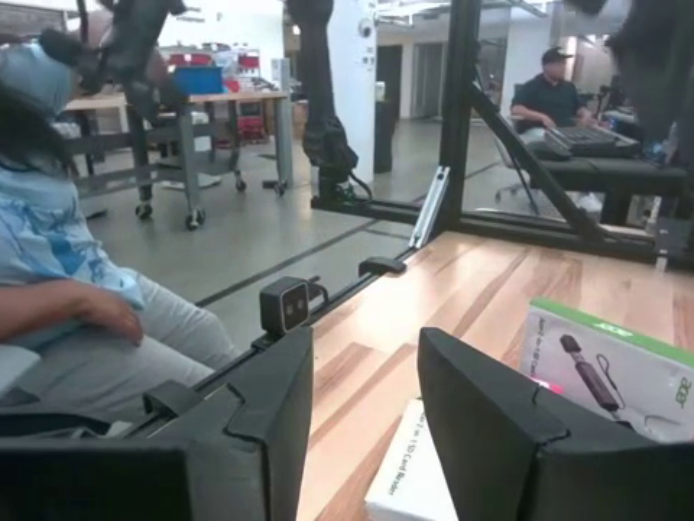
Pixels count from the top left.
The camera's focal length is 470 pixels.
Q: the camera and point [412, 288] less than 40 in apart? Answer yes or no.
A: Yes
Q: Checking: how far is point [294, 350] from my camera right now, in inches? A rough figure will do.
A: Its depth is about 4 in.
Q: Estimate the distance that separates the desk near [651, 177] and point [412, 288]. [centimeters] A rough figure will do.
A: About 74 cm.
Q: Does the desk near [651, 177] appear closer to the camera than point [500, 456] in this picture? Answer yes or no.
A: No
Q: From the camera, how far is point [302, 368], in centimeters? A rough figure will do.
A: Point [302, 368] sits about 8 cm away.
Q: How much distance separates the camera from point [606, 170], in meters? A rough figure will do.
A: 1.05 m from the camera.
